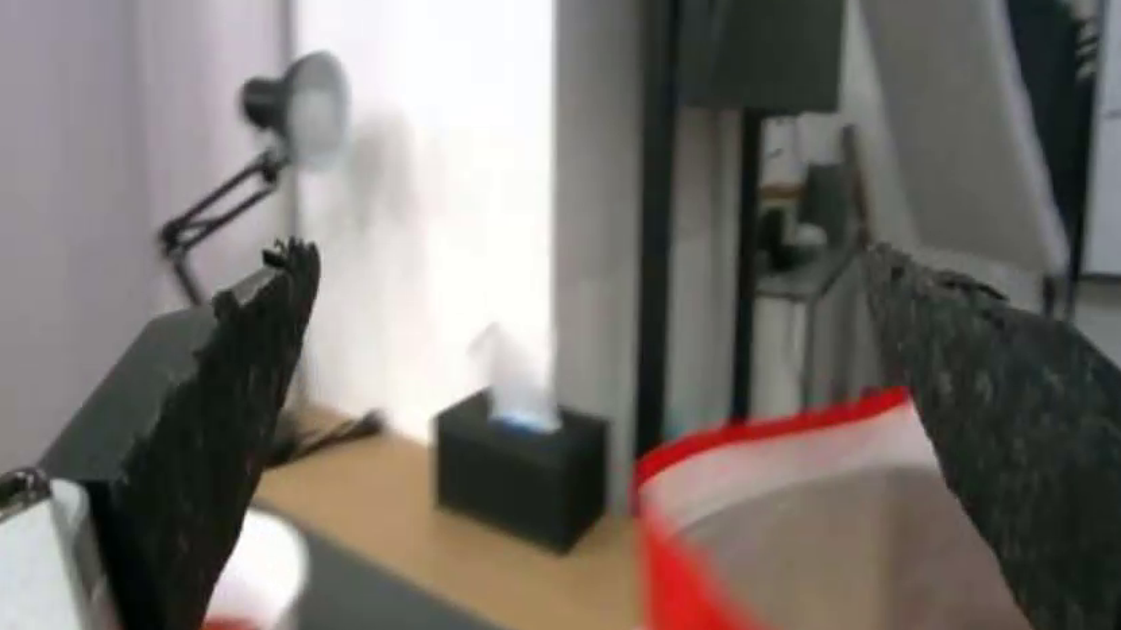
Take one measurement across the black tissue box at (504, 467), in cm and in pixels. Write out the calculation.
Actual span: about 22.3 cm
Endpoints: (436, 453), (605, 489)
Apparent span = sqrt((605 - 436)^2 + (489 - 453)^2) = 173 px
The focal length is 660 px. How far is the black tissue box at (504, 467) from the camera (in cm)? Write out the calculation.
Depth = focal length * actual span / apparent span = 660 * 22.3 / 173 = 85.1 cm
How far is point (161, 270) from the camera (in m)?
1.327
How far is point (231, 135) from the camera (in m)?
1.173
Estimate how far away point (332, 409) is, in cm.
117.1
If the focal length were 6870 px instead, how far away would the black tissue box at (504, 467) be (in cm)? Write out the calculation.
Depth = focal length * actual span / apparent span = 6870 * 22.3 / 173 = 885.6 cm
